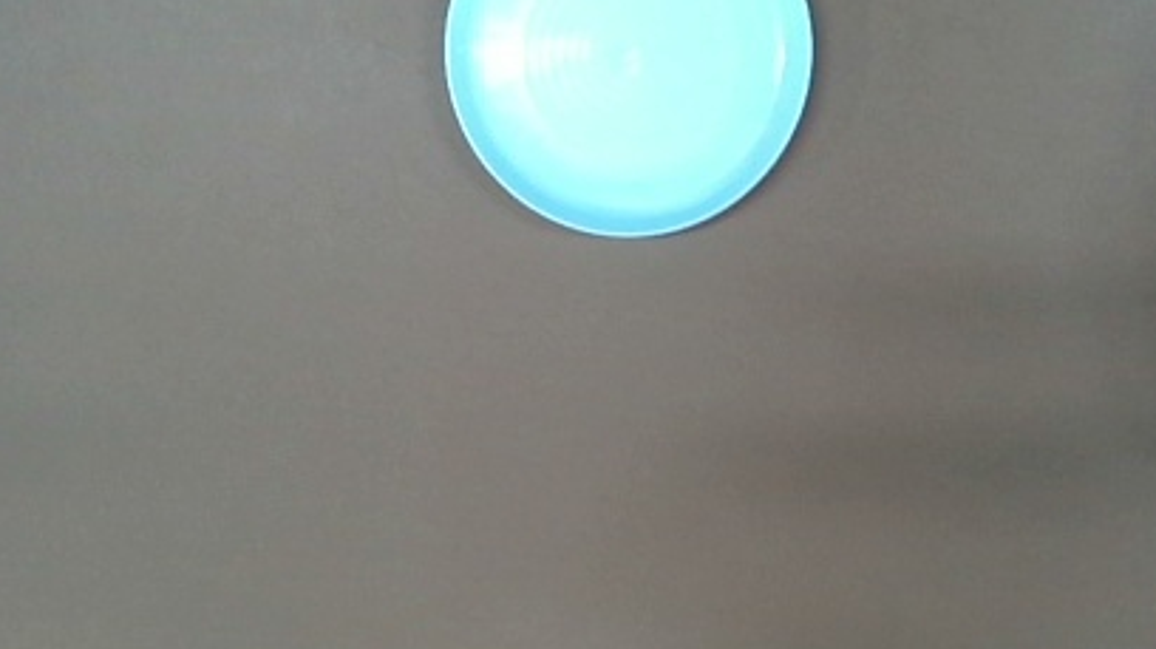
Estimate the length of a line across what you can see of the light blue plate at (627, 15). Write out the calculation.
Physical size ≈ 18.6 cm
Edge pixels: (446, 49), (811, 49)
Apparent size = 811 − 446 = 365 px
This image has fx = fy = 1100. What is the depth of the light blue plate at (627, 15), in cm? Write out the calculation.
Depth = focal length × physical size / apparent size = 1100 × 18.6 / 365 = 56.1 cm
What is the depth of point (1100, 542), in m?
0.609
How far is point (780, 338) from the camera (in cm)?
59.5
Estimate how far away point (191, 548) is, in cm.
62.1
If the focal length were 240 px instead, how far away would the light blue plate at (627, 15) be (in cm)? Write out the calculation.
Depth = focal length × physical size / apparent size = 240 × 18.6 / 365 = 12.2 cm
